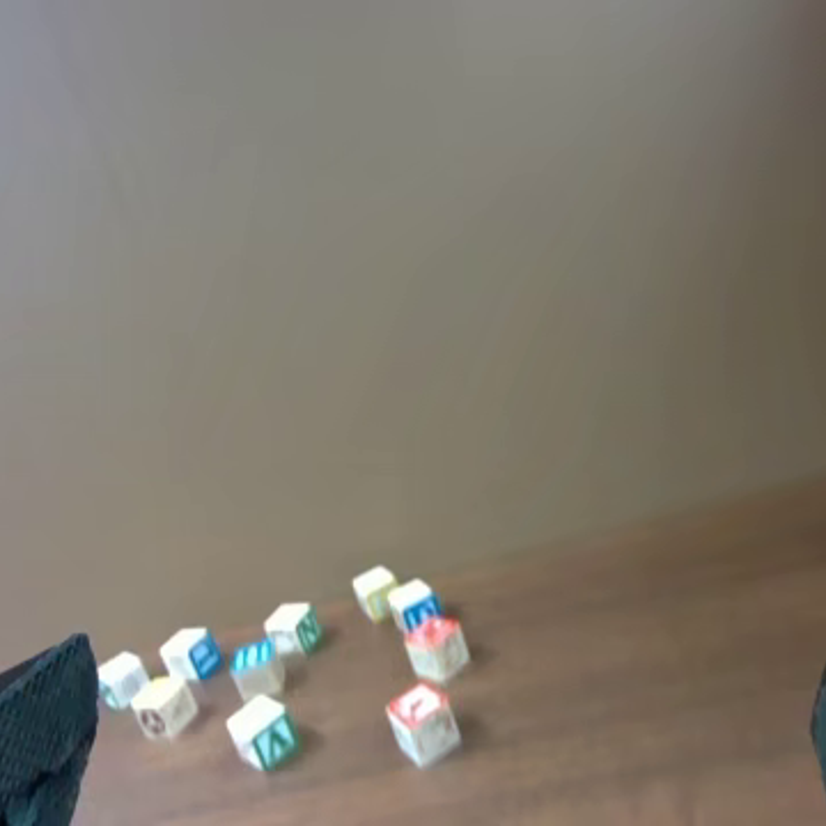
Q: For alignment with the pale wooden cube at column 421, row 714, is a rightward move of the end effector required?
A: no
Q: What's the approach-axis offset to the pale wooden cube at column 421, row 714 from the fingertips?
A: Around 25.4 cm forward.
Q: Which vertical way does the arm shift, in its camera's picture, to aim straight at the pale wooden cube at column 421, row 714?
A: Down, in the camera frame.
